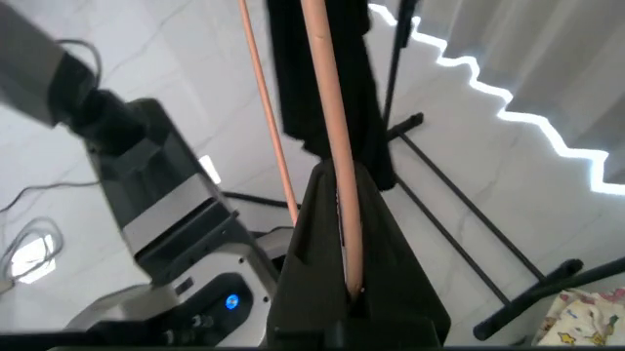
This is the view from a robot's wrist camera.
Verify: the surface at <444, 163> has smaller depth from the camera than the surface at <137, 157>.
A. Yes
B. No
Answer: B
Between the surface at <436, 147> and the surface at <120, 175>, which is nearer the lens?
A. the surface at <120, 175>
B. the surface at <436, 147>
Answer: A
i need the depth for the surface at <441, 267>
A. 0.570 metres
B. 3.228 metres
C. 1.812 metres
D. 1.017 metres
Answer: D
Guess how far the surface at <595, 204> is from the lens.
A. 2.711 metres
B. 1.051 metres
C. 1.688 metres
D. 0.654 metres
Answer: B
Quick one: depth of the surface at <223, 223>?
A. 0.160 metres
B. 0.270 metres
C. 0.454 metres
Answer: C
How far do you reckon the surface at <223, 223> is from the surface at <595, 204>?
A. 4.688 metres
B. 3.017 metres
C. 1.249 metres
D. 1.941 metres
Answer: C
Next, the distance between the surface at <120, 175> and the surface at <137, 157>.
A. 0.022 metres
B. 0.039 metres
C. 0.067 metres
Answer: B
